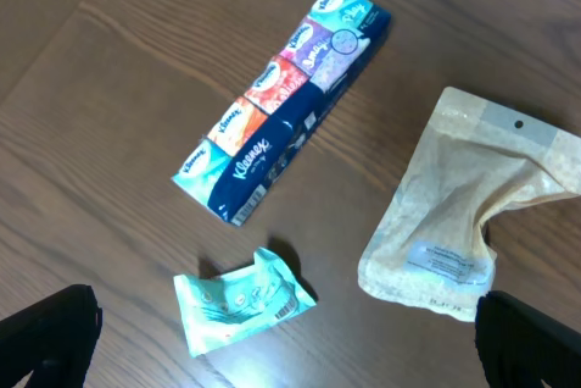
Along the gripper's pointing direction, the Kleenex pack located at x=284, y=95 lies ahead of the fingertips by 30.5 centimeters.
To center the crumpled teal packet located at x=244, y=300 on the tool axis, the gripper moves 4.0 centimeters to the left and 20.5 centimeters down.
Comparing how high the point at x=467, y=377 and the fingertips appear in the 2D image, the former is lower.
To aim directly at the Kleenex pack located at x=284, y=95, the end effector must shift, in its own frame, down.
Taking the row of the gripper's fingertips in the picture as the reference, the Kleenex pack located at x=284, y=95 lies above it.
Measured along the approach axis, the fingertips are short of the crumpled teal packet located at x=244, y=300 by 21.2 centimeters.
